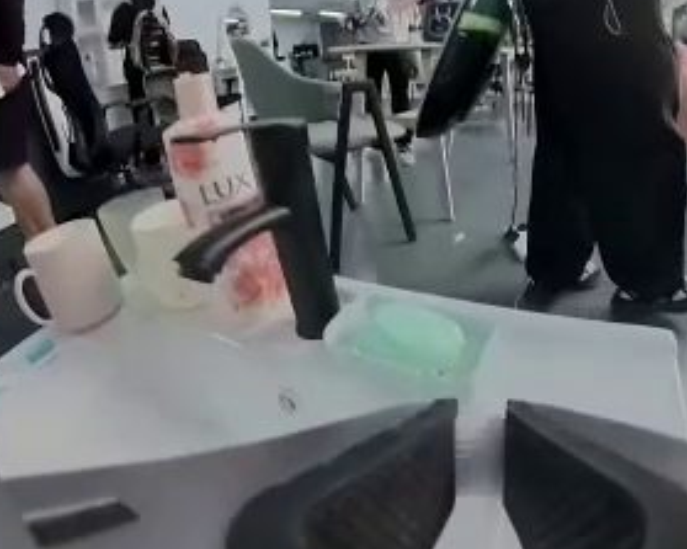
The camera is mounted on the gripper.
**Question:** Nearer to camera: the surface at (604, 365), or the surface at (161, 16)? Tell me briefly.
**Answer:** I'd say the surface at (604, 365).

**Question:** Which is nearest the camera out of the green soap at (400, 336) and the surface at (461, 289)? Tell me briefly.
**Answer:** The green soap at (400, 336), by the look of it.

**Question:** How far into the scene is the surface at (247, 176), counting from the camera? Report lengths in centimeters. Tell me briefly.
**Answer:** It's 32.9 centimeters away.

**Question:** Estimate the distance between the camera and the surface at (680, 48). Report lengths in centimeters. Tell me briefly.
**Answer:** The camera is 139.6 centimeters from the surface at (680, 48).

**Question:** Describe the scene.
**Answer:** A white sink with a black faucet holds mugs, a LUX bottle and a green bar of soap in a dish. Dark gripper jaws reach in from the bottom edge. Behind the sink, people stand in a room with chairs and tables.

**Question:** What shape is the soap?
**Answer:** A rounded oval

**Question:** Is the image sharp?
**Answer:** No, it looks soft and somewhat blurry, especially in the background.

